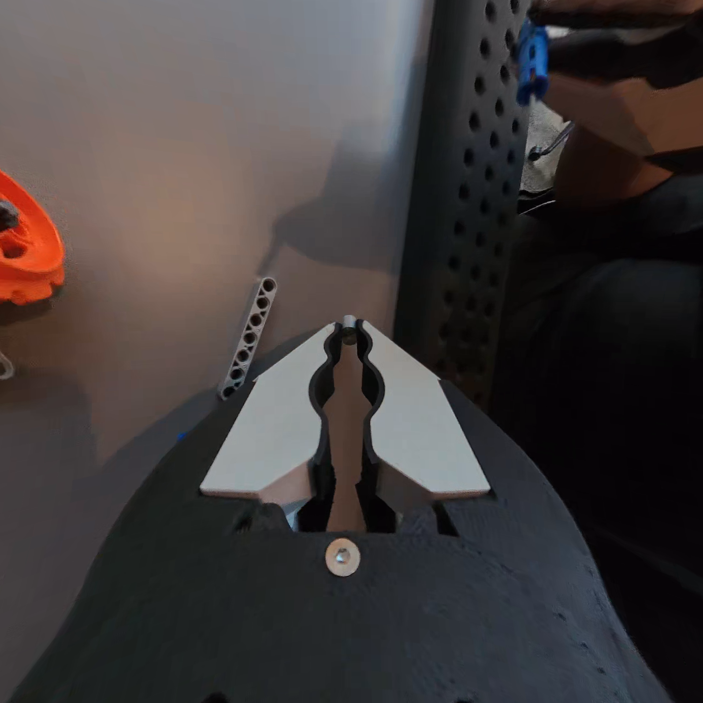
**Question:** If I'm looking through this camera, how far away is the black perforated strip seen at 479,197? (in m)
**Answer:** It's 0.187 m away.

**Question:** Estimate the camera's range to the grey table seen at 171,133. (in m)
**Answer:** Estimated at 0.105 m.

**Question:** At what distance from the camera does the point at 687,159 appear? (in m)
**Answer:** 0.102 m, roughly.

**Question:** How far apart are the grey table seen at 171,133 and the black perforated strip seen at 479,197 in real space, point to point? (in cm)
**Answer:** Estimated: 16.8 cm.

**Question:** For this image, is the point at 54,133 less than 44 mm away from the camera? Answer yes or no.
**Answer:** no

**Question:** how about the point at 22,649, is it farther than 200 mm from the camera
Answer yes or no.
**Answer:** no

